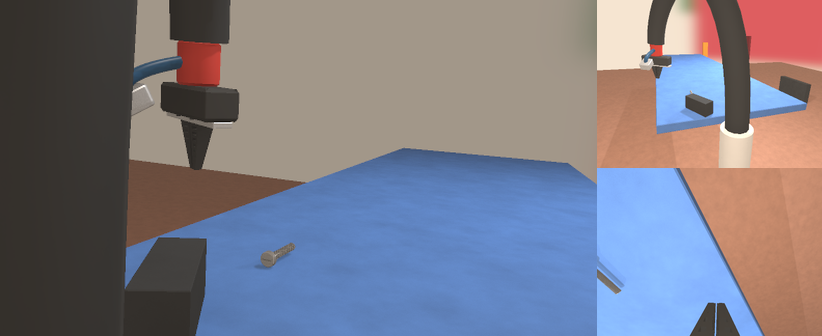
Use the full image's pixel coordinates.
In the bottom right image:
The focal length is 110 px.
Estimate the distance from the camera to the bolt. In inches, please. Reply in plain English. -> Measured from the camera, the bolt is 5.9 inches away.
What left-right shift would put the TCP in line with the bolt? In inches, please. Reply in plain English. -> Relative to the jaws, the side-to-side position of the bolt is 5.7 inches left.
